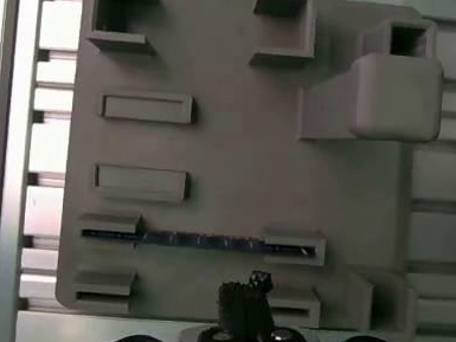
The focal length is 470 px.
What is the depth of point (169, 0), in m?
0.298
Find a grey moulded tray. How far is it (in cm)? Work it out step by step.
Pixel: (244, 124)
Opposite edges: (70, 140), (410, 172)
Span in the image = sqrt((410 - 70)**2 + (172 - 140)**2) = 342 px
Actual span ~ 21.6 cm
Depth = focal length * actual span / span in the image = 470 * 21.6 / 342 = 29.7 cm
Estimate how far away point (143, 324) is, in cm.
29.3
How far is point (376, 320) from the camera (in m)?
0.268
